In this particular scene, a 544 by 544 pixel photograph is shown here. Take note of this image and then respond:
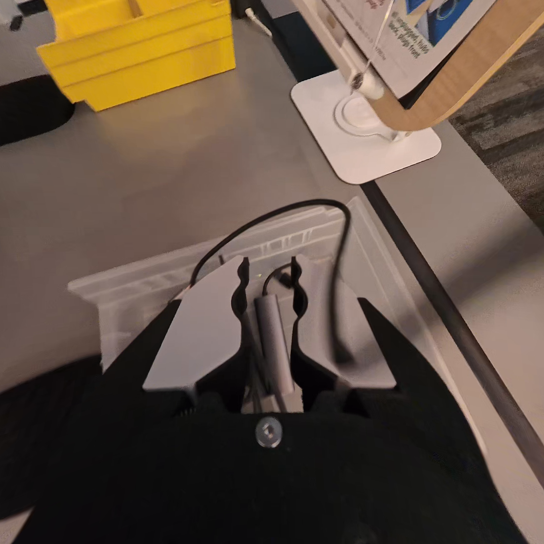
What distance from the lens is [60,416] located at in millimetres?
251

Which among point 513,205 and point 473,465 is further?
point 513,205

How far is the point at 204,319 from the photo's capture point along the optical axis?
0.085m

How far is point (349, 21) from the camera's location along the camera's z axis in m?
0.211

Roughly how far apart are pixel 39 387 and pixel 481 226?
0.577 meters

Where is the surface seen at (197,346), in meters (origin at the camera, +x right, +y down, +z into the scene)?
(-0.024, 0.024, 0.075)

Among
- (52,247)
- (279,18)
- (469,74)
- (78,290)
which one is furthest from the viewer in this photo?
(279,18)

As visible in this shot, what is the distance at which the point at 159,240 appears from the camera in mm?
330

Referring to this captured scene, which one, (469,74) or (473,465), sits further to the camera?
(469,74)

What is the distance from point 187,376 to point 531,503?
14.56 inches

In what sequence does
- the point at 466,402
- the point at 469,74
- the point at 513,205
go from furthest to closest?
the point at 513,205 > the point at 466,402 > the point at 469,74

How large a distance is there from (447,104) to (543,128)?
5.781 ft

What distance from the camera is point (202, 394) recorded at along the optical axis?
2.44 inches

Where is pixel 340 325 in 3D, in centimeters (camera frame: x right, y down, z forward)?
(2.5, 1.9, 8.2)

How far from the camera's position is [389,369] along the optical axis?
0.221 feet

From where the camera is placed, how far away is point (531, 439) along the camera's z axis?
0.771ft

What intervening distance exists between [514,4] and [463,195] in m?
0.236

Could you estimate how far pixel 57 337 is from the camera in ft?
0.976

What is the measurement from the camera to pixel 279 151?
1.191 feet

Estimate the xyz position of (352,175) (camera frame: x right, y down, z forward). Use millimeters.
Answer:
(119, -142, 337)

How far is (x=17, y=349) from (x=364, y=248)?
0.439 m

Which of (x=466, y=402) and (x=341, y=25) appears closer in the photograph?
(x=341, y=25)

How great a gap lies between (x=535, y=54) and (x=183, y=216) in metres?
2.313
